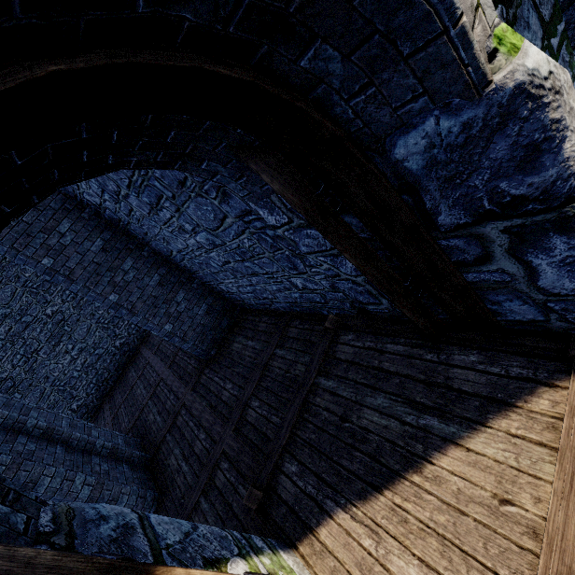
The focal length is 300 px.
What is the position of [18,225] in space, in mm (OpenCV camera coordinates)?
(-5703, -1307, 6329)

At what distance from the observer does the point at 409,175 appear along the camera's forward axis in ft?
5.94

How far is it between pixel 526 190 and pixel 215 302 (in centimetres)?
791

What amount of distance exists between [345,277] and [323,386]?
1.61m

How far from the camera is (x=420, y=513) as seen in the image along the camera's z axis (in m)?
2.47

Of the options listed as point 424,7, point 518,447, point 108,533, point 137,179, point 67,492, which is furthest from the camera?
point 67,492

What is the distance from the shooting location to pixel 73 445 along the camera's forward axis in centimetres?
679

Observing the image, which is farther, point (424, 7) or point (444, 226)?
point (444, 226)

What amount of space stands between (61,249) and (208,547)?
22.5ft

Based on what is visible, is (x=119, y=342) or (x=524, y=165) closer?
(x=524, y=165)

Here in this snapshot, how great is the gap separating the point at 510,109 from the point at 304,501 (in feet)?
12.5

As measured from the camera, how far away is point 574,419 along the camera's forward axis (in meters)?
2.10

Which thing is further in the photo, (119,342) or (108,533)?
(119,342)

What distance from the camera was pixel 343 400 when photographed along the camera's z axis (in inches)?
145

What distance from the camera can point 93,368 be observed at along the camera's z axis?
51.1 ft

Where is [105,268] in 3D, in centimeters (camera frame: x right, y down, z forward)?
(-437, -45, 719)

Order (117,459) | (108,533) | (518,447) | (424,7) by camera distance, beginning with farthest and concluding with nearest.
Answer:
1. (117,459)
2. (518,447)
3. (108,533)
4. (424,7)

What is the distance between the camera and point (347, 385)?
3781 mm

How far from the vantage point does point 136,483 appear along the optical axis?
6.67 m

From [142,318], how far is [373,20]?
7865 millimetres

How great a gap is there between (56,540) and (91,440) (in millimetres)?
6670

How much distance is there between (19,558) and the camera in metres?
1.37

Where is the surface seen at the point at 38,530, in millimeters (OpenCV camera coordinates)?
(-1482, 1449, 1761)
